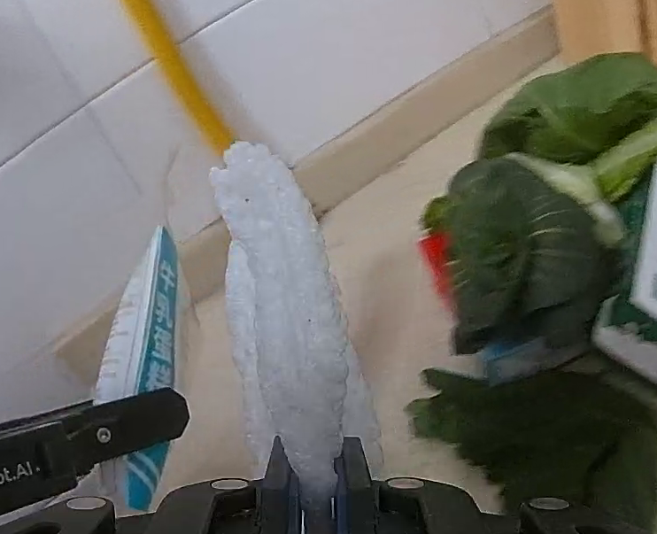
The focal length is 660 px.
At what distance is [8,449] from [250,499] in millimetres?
106

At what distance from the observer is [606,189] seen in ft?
0.888

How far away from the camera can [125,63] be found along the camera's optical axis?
0.421 meters

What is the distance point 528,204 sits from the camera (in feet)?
0.807

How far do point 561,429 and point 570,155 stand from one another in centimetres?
12.2

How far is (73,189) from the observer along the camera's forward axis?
43.5cm

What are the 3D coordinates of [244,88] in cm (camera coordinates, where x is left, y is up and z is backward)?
(6.0, 13.0, -46.4)

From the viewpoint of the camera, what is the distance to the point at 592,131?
0.271m

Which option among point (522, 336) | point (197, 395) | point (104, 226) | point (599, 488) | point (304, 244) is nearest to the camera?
point (304, 244)

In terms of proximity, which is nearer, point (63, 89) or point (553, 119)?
point (553, 119)

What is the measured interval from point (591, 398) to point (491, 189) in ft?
0.314

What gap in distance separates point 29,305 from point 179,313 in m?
0.245

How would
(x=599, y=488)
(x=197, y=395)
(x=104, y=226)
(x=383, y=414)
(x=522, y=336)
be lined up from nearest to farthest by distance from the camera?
(x=599, y=488)
(x=522, y=336)
(x=383, y=414)
(x=197, y=395)
(x=104, y=226)

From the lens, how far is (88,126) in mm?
424

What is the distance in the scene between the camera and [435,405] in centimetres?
29.7

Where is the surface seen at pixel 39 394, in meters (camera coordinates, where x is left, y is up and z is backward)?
(0.225, -0.097, -0.471)

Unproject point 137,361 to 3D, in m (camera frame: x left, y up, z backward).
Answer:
(0.070, -0.034, -0.232)

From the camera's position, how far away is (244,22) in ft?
1.467

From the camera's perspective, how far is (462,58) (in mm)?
530

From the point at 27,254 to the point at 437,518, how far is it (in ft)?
1.376

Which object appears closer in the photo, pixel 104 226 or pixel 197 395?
pixel 197 395

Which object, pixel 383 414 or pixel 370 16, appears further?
pixel 370 16

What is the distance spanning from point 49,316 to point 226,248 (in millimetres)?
142
